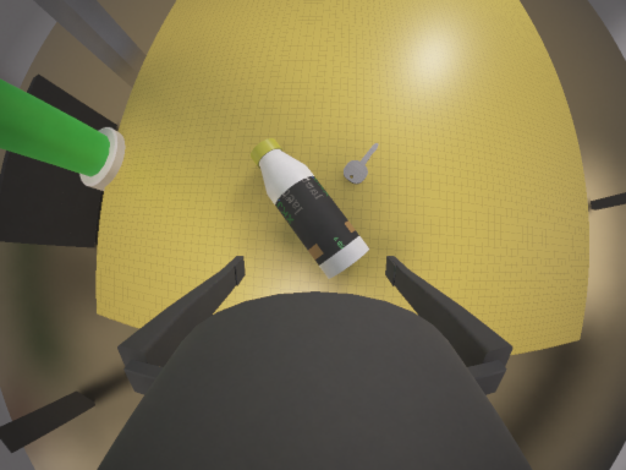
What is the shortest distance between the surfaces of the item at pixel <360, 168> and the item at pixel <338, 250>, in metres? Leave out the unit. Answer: 0.03
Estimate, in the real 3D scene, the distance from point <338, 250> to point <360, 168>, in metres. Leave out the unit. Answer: 0.10
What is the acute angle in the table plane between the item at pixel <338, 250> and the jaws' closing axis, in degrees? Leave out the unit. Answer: 54
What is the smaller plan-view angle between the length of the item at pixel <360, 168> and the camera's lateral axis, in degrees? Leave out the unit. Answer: 52
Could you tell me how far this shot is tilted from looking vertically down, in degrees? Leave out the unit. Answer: 5
